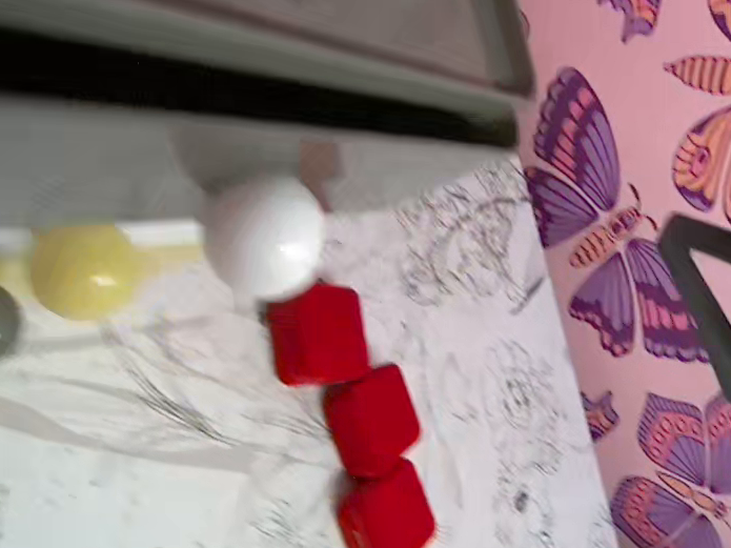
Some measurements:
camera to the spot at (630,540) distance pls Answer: Approximately 72.5cm.
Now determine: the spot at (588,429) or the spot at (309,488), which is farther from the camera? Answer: The spot at (588,429), I'd say.
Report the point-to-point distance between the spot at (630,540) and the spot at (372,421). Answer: I get 45.7cm.
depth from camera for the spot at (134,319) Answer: Estimated at 35.9cm.
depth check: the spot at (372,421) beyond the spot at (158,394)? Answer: yep
